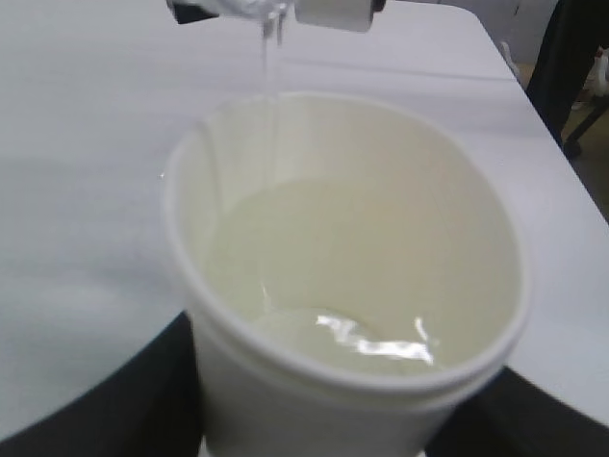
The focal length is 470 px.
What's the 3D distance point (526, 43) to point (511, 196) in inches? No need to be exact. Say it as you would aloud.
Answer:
Sixty-three inches.
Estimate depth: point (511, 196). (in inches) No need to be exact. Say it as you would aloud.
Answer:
Eleven inches.
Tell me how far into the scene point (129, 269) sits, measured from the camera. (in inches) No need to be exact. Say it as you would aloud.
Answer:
Eight inches.
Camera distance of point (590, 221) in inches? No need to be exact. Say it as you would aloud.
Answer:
Ten inches.
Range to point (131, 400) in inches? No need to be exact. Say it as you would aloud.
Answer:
Three inches.
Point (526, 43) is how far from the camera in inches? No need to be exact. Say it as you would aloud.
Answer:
Sixty-three inches.
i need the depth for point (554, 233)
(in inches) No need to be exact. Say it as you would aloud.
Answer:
Ten inches.
